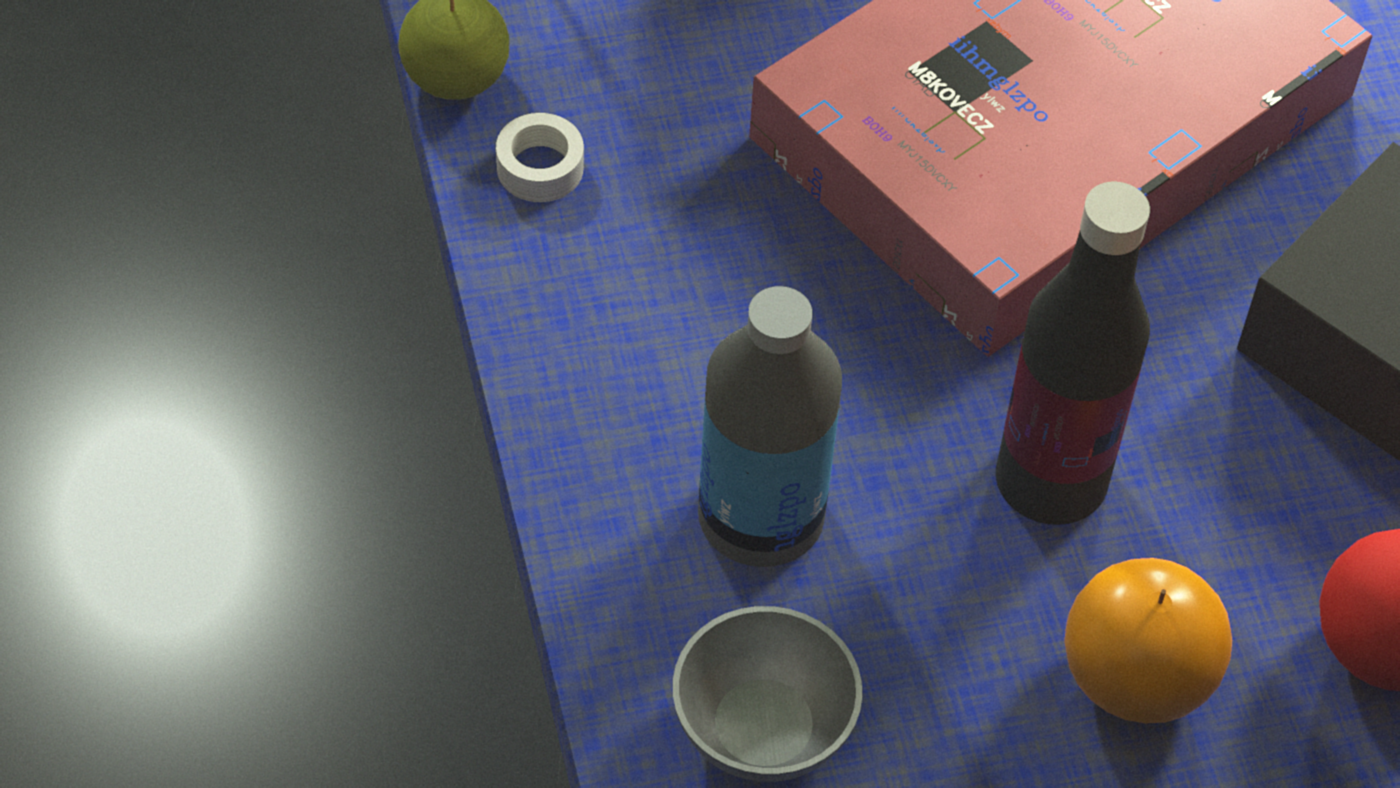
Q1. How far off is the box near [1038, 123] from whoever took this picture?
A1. 1.63 metres.

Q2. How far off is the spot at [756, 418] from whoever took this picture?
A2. 1.43 metres.

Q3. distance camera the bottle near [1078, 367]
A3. 1.44 metres.

